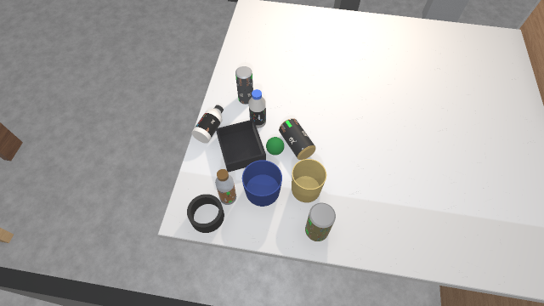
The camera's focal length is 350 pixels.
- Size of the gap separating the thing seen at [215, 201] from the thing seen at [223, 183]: 0.9 cm
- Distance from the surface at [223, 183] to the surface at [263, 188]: 15.8 cm
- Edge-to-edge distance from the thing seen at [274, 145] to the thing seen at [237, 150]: 1.0 cm
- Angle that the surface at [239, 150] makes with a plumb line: 90°
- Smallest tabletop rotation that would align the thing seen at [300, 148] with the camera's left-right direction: 61°
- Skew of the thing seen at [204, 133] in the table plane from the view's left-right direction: 66°
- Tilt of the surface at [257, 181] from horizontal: 1°
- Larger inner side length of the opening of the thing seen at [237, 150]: 12.5 cm
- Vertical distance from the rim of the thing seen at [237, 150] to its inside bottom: 4.0 cm
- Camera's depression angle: 59°
